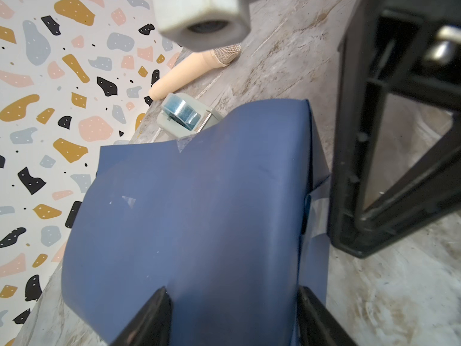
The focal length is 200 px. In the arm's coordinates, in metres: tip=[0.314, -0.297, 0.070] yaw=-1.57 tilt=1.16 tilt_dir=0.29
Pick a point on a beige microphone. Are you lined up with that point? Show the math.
Beige microphone: at (206, 60)
Going straight down, the gripper lands at: (233, 303)
Error right in the image ≈ -0.064 m
Error up in the image ≈ 0.329 m
Image right, in the arm's axes = (cos(yaw), sin(yaw)) = (cos(-1.57), sin(-1.57)) = (0.001, -1.000)
Image up, in the arm's axes = (-sin(yaw), cos(yaw)) = (1.000, 0.001)
Move = error right · image right + error up · image up = -0.064 · (0.001, -1.000) + 0.329 · (1.000, 0.001) = (0.329, 0.064) m
Goal = tip + move = (0.314, -0.297) + (0.329, 0.064) = (0.643, -0.233) m
Length of the move = √(0.329² + 0.064²) = 0.335 m
Lined up (within 0.02 m)? 0.335 ≥ 0.02, so no
